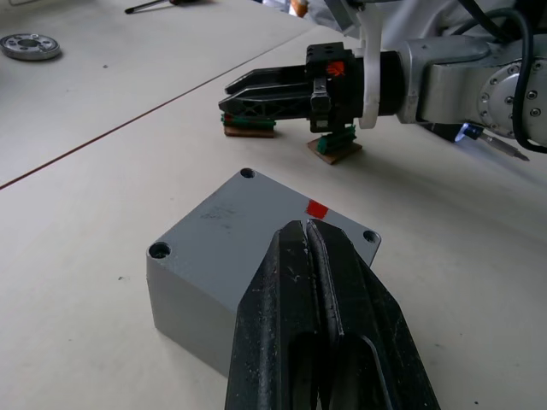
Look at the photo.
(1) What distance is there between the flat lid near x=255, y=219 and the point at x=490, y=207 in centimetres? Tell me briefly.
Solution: Approximately 24.1 cm.
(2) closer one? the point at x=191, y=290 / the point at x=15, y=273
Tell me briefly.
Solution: The point at x=191, y=290.
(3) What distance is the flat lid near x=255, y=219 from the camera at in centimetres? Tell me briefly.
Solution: The camera is 15.1 cm from the flat lid near x=255, y=219.
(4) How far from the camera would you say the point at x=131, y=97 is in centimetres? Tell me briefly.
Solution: 30.1 cm from the camera.
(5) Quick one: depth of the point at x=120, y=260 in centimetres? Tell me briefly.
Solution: Roughly 18.5 cm from the viewpoint.
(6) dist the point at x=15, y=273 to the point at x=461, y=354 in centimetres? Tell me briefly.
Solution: About 24.0 cm apart.
